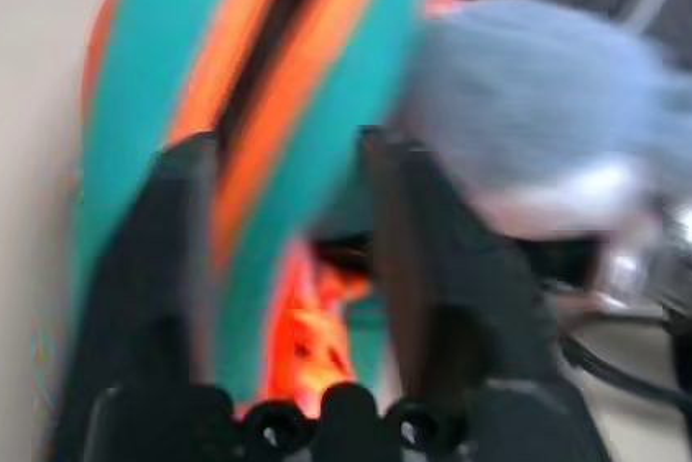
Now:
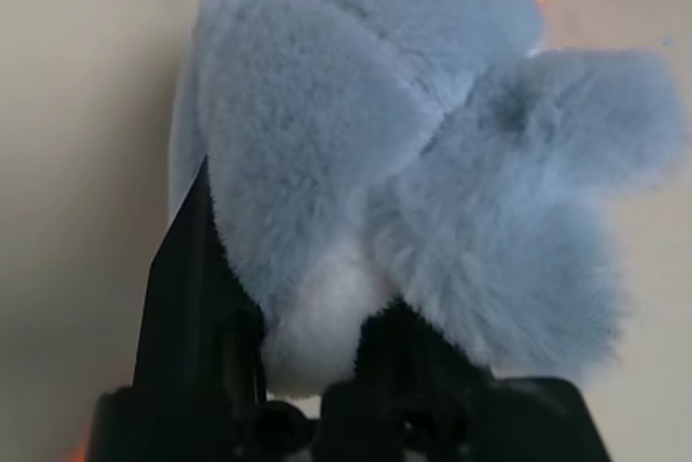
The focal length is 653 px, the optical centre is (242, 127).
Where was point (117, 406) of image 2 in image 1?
on the gripper
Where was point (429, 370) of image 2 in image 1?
on the gripper
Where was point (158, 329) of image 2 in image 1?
on the gripper
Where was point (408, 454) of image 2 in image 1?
on the gripper
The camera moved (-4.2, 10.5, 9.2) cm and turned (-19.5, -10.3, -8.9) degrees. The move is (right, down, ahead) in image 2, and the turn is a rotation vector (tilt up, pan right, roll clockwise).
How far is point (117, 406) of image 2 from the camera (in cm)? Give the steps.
Same point in image 1: it moves with the camera, so can't triangulate
Depth by eye: about 6.3 cm
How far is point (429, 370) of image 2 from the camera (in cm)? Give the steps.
Same point in image 1: it moves with the camera, so can't triangulate
Depth by eye: about 7.2 cm
